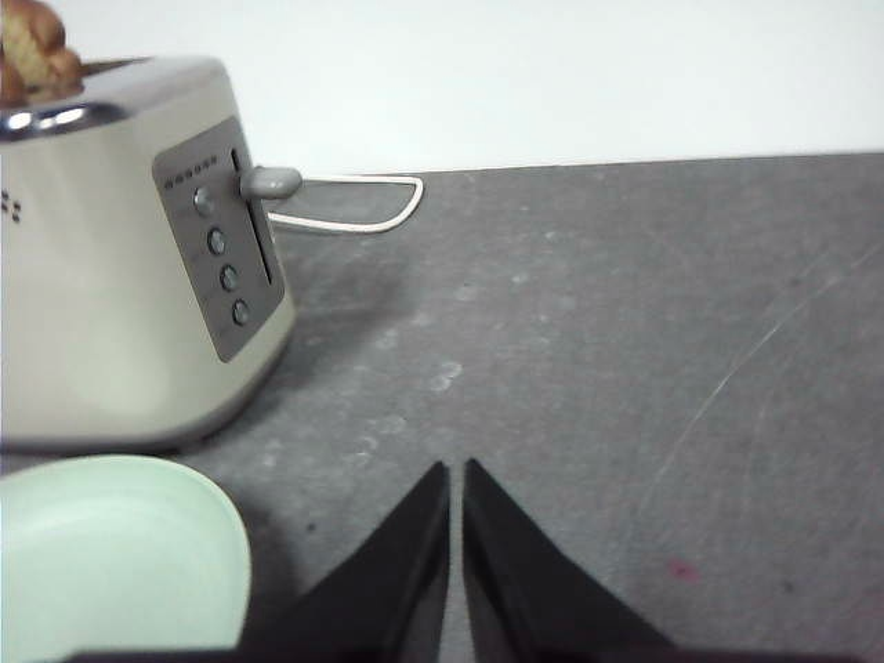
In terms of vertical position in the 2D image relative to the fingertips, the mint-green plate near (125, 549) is further down.
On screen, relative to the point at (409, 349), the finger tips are lower.
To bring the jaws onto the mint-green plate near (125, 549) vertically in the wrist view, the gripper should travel 125 mm down.
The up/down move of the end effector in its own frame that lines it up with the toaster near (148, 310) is 25 mm down.
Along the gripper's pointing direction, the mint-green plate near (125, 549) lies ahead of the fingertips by 127 mm.
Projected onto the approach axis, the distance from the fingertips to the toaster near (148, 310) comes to 172 mm.
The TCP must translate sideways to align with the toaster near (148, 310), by 143 mm left.
